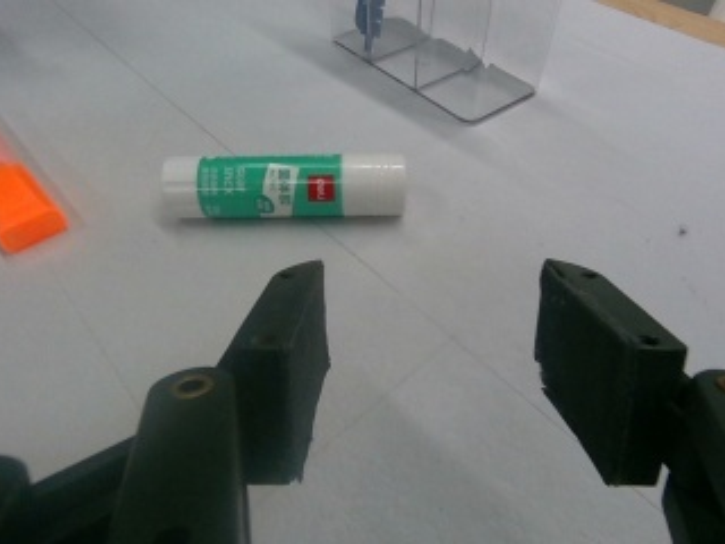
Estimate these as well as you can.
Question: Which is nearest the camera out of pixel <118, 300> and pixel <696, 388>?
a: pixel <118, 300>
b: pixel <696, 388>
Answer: b

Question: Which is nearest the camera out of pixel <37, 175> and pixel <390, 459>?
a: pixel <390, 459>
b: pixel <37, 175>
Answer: a

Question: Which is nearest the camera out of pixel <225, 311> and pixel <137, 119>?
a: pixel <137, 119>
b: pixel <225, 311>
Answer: b

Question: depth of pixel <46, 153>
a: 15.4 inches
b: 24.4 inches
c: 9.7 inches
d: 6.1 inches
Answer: c

